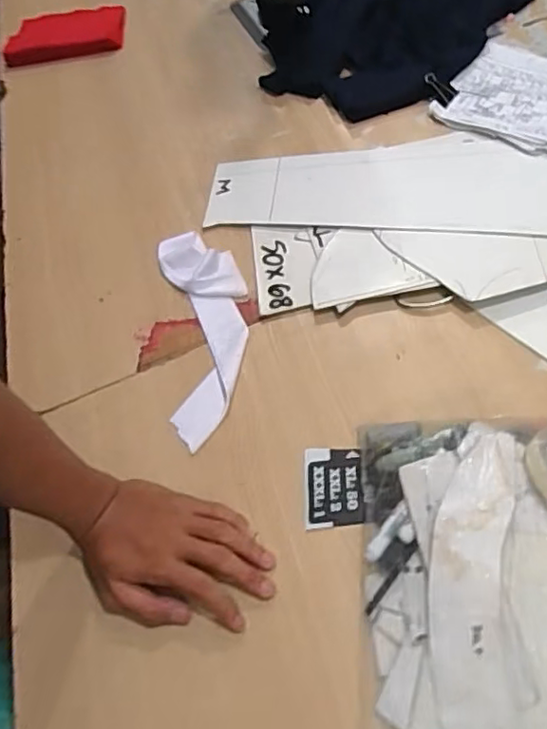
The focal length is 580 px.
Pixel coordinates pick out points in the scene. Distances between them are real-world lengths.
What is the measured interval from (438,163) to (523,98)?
0.187m

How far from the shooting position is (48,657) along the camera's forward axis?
2.061 ft

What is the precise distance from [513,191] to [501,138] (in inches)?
4.53

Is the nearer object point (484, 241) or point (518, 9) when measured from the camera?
point (484, 241)

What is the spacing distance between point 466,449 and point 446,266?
0.235 metres

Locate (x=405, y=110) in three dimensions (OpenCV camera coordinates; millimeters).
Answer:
(217, -416, 860)

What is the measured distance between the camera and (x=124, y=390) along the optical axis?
0.738 metres

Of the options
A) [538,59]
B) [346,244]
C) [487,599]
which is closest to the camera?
[487,599]

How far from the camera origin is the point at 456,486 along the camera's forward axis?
55.0 cm

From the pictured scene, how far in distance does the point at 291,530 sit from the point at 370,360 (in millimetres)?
191

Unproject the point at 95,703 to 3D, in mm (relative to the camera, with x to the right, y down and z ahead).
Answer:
(-133, 265, 614)

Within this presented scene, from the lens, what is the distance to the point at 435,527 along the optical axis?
21.70 inches

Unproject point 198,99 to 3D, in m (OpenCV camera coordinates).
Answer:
(-0.132, -0.488, 1.018)

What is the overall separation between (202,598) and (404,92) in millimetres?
755

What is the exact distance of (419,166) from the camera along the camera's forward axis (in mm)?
783

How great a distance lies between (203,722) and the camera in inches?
23.59

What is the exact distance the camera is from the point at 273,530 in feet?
2.060

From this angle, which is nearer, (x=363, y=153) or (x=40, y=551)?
(x=40, y=551)

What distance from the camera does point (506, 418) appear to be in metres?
0.595

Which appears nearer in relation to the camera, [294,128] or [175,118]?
[294,128]

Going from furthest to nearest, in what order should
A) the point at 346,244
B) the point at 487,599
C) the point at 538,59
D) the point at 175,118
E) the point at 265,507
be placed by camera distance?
the point at 175,118, the point at 538,59, the point at 346,244, the point at 265,507, the point at 487,599

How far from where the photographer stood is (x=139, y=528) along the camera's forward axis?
0.620 metres

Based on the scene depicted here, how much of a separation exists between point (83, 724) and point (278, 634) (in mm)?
166
